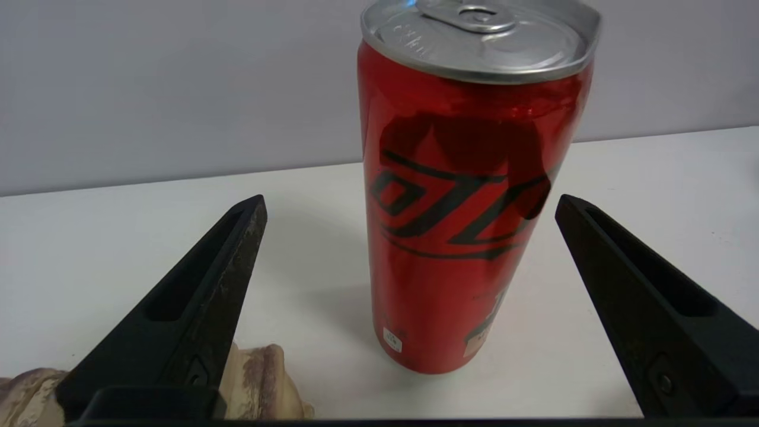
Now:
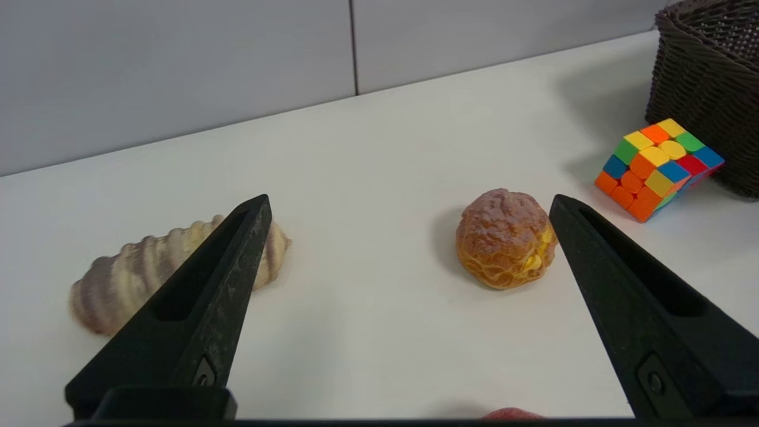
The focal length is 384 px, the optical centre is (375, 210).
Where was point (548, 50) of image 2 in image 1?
[722, 121]
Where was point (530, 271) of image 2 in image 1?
out of view
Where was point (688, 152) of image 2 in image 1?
out of view
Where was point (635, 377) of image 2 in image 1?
on the gripper
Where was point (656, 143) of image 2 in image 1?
out of view
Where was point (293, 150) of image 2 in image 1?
[336, 221]
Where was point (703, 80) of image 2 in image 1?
out of view
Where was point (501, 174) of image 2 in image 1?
hidden
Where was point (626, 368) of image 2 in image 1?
on the gripper
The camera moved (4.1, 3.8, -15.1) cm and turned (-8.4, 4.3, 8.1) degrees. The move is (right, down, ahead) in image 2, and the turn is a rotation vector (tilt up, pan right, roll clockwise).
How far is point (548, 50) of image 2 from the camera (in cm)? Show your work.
In image 1: (722, 121)
Lens distortion: small
With the camera's turn undone = (722, 121) rotated by (8.4, -4.3, -8.1) degrees = (670, 20)
Parallax in x = 670 − 548 = 122 px
Pixels from centre = 670 − 375 = 295 px
Depth = (focal length × move right − pixels from centre × move ahead) / parallax = (384 × 4.1 − 295 × (-15.1)) / 122 = (1574.4 − (-4454.5)) / 122 = 6028.9 / 122 = 49.4 cm
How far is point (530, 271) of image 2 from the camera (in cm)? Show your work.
In image 1: out of view, so can't triangulate
Estimated depth ≈ 28.3 cm
